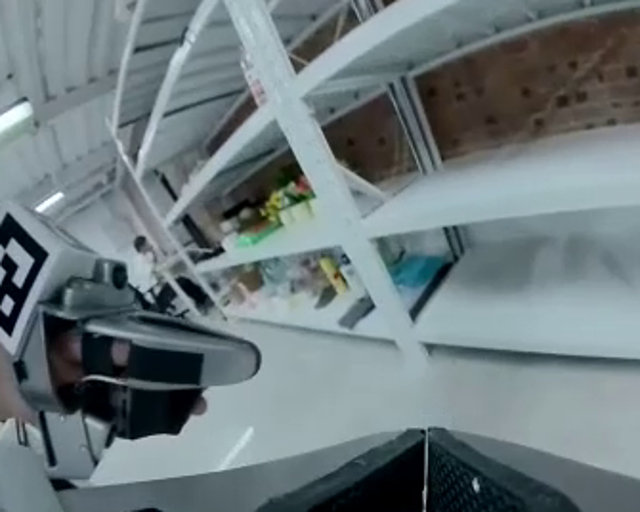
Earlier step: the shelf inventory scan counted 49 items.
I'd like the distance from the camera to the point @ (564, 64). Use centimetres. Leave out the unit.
66.8
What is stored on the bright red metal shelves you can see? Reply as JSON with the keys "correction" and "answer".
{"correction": "The shelves are white, not bright red.", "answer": "Assorted colourful items on some of the shelves, while others look empty."}
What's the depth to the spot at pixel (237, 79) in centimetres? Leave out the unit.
153.4
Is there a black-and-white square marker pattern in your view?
Yes, on the left.
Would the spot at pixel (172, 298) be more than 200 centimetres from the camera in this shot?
Yes
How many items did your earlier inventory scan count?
49 items
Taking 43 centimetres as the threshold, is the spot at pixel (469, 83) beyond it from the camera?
Yes
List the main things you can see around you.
Shelving, assorted goods, ceiling lights, a person, a handheld gripper device
